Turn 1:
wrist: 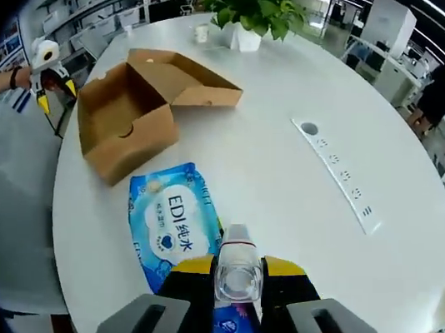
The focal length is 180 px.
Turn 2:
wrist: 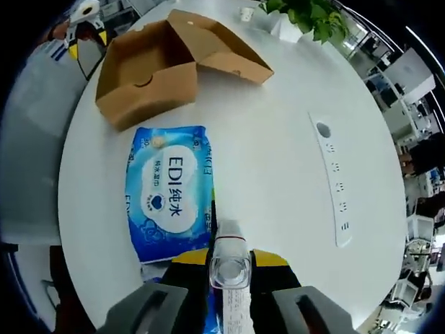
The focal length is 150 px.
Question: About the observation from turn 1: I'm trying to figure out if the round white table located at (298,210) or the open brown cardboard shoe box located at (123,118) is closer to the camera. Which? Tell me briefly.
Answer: The closer one is the round white table.

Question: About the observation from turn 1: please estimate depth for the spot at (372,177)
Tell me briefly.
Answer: Approximately 28.1 centimetres.

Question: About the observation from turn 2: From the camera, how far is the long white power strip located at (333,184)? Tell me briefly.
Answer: Around 24.3 centimetres.

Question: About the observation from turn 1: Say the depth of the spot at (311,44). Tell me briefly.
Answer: About 73.6 centimetres from the camera.

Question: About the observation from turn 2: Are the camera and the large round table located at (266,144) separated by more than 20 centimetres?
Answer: Yes

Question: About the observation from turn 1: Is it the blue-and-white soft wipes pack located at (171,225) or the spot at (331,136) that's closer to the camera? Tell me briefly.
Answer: The blue-and-white soft wipes pack located at (171,225) is nearer.

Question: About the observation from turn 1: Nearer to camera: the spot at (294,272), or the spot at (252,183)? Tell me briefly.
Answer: The spot at (294,272) is nearer.

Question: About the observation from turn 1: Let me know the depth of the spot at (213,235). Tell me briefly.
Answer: Approximately 20.3 centimetres.

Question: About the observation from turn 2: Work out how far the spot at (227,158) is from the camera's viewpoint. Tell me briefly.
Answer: Close to 23.3 centimetres.

